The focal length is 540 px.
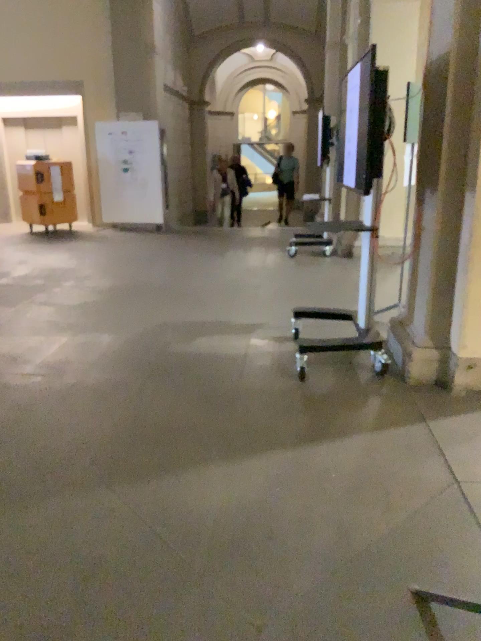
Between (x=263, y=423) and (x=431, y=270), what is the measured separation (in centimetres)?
135

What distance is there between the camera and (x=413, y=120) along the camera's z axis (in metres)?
3.40

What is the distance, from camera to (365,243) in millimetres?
3492

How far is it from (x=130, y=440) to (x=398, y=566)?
137 centimetres

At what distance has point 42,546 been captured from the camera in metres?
1.92

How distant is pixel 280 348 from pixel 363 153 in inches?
61.7

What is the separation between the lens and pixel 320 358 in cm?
365

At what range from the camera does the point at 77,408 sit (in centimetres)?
299

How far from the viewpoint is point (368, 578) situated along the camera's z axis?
1760 millimetres

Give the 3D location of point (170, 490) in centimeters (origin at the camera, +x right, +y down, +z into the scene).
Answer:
(-29, 74, 224)

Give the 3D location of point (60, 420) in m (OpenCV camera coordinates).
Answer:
(-0.95, 0.57, 2.85)

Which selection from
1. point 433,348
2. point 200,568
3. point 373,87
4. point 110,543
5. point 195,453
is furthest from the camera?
point 433,348

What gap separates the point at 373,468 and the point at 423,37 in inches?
99.1

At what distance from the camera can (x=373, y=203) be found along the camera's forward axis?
3.33m

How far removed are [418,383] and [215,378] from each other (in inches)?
48.3

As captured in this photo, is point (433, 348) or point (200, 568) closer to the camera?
point (200, 568)

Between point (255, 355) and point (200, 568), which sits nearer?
point (200, 568)

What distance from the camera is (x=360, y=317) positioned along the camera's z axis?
3.58 m

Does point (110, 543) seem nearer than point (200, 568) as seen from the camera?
No

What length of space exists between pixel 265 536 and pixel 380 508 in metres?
0.48

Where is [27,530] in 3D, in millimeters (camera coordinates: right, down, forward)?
(-786, 807, 1999)

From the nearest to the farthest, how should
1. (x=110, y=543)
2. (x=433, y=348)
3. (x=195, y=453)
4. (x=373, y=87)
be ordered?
(x=110, y=543) → (x=195, y=453) → (x=373, y=87) → (x=433, y=348)

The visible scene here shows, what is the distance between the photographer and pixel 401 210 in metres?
4.08
